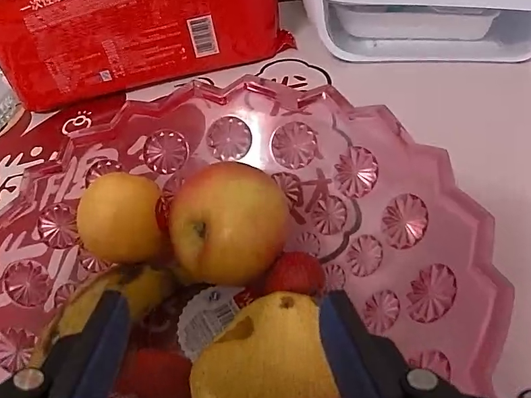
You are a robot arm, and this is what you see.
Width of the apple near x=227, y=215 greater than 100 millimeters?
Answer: nope
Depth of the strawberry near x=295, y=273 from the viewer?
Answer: 207 millimeters
